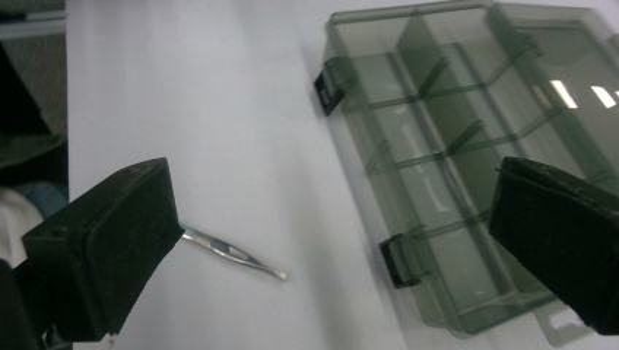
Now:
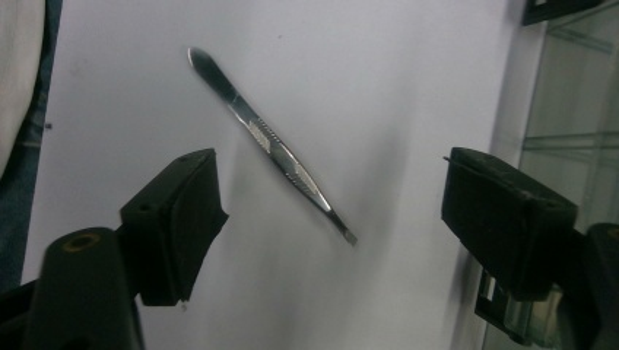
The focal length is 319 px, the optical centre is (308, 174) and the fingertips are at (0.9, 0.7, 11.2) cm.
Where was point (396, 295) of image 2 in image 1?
[337, 303]
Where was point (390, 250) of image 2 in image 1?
[317, 273]
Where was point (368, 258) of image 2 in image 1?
[302, 285]
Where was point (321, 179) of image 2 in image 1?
[249, 249]
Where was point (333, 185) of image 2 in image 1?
[259, 249]
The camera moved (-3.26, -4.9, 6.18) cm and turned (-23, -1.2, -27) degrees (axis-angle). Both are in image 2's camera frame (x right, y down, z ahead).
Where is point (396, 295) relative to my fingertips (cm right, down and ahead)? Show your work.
In image 1: (337, 303)
Lens distortion: small
With the camera's turn undone = (337, 303) rotated by (23, 1.2, 27) degrees = (313, 174)
Shift in y = 174 - 295 = -121 px
Pixels from centre = 174 - 174 = 0 px
Depth = (focal length * move down - pixels from centre * move ahead) / shift = (319 * (-4.9) - 0 * 6.18) / (-121) = (-1563.1 - 0) / (-121) = -1563.1 / (-121) = 12.9 cm
Right of the camera = (x - centre x) * depth / focal length = (396 - 308) * 12.9 / 319 = 3.6 cm
Down from the camera = (y - centre y) * depth / focal length = (295 - 174) * 12.9 / 319 = 4.9 cm
Offset = (right, down, depth) - fingertips = (3.6, 4.9, 12.9) - (0.9, 0.7, 11.2) = (2.7, 4.2, 1.7) cm
Between the fingers? no
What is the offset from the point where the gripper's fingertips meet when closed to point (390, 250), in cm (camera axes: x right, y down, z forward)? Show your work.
In image 1: (317, 273)
Lens distortion: small
With the camera's turn undone = (317, 273) rotated by (23, 1.2, 27) degrees = (308, 142)
Shift in y = 142 - 250 = -108 px
Pixels from centre = 142 - 174 = -32 px
Depth = (focal length * move down - pixels from centre * move ahead) / shift = (319 * (-4.9) - (-32) * 6.18) / (-108) = (-1563.1 - (-197.76)) / (-108) = -1365.34 / (-108) = 12.6 cm
Right of the camera = (x - centre x) * depth / focal length = (390 - 308) * 12.6 / 319 = 3.2 cm
Down from the camera = (y - centre y) * depth / focal length = (250 - 174) * 12.6 / 319 = 3.0 cm
Offset = (right, down, depth) - fingertips = (3.2, 3.0, 12.6) - (0.9, 0.7, 11.2) = (2.3, 2.3, 1.4) cm
Between the fingers? no
